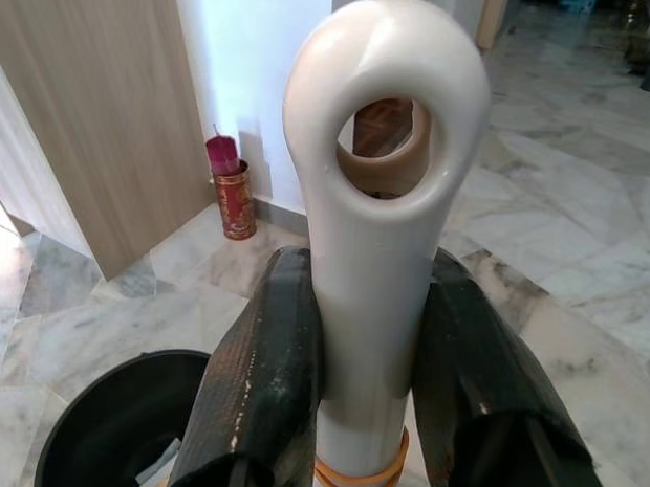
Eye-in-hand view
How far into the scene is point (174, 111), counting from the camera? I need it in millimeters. 1114
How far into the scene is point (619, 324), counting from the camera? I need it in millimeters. 1037
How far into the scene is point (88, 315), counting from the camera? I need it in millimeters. 1023
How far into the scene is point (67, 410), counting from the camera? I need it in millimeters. 576
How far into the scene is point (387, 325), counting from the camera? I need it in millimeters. 70
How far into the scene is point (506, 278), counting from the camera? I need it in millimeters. 1146
